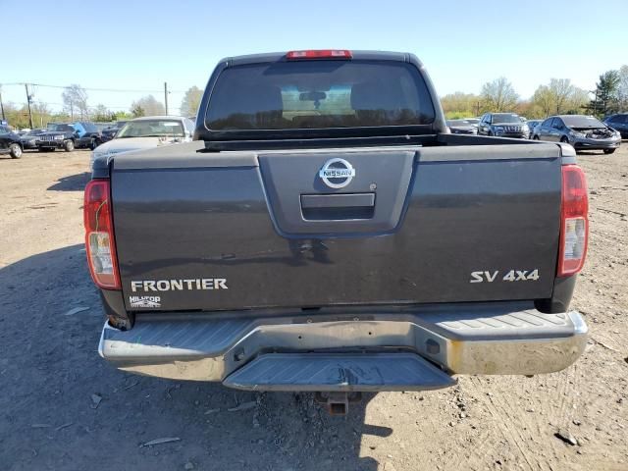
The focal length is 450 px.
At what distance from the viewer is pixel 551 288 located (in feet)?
7.17

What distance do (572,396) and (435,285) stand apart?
66.9 inches

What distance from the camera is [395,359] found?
7.25ft

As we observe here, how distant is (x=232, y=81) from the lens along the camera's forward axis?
3725 mm

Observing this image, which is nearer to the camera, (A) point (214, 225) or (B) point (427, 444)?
(A) point (214, 225)

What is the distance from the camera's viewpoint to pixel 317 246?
6.91ft

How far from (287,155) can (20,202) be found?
11341mm

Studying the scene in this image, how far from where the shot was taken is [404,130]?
373cm

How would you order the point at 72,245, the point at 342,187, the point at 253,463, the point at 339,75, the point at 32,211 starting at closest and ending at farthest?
1. the point at 342,187
2. the point at 253,463
3. the point at 339,75
4. the point at 72,245
5. the point at 32,211

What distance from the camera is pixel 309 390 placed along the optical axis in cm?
209

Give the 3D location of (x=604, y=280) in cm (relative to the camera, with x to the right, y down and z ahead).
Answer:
(328, 50, 507)

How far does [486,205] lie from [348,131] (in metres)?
1.91

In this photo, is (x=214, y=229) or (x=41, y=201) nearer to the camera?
(x=214, y=229)

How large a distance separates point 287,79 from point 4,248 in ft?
18.9

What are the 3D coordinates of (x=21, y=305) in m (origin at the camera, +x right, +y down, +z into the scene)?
(-3.05, 0.73, 4.69)

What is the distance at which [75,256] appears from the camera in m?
6.29

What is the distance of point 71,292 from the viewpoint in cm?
497

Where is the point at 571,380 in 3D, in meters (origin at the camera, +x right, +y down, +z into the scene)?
(1.86, 1.04, 3.25)

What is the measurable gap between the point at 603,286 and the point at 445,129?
2.74m

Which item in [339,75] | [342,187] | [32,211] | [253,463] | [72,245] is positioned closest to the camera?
[342,187]

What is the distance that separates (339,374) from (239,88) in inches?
101

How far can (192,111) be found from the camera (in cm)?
6656

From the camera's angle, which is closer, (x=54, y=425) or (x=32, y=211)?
(x=54, y=425)
